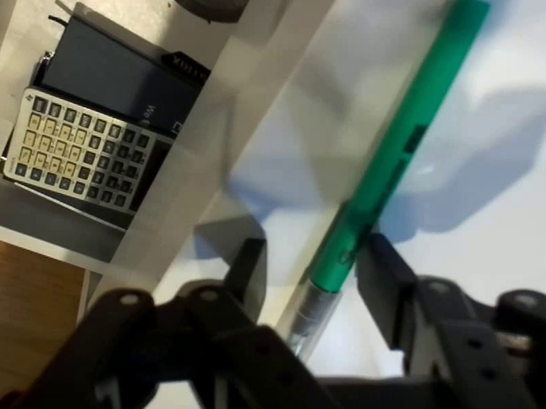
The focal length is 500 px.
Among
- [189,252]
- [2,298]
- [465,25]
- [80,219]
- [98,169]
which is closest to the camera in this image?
[465,25]

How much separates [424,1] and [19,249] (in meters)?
1.00

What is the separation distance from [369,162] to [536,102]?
5.1cm

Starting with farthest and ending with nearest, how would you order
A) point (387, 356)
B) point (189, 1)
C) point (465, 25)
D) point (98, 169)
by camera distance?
point (98, 169) → point (189, 1) → point (387, 356) → point (465, 25)

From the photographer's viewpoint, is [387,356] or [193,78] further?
[193,78]

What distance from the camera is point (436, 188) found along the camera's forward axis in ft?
0.54

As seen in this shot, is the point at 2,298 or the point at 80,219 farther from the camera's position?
the point at 2,298

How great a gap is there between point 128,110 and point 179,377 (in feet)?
0.88

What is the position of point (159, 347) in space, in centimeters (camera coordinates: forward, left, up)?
(11.3, 2.6, -3.3)

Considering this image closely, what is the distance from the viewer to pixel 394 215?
16.7cm

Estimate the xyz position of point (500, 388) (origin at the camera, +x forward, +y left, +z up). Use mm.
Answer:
(88, -38, -31)

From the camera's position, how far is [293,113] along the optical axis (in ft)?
0.47

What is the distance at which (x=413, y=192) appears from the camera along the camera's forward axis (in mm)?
165

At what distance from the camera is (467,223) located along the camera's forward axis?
175 millimetres

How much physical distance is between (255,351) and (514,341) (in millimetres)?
50

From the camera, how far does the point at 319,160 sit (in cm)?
15.1

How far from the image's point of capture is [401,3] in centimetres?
13.4

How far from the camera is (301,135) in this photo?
0.15m

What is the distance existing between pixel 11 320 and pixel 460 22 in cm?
114.7

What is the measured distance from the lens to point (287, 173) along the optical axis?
5.96 inches

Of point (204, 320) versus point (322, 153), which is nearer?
point (204, 320)

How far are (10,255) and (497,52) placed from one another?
1.02 m

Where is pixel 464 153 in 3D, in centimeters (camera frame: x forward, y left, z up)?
(16.1, -5.8, 1.5)
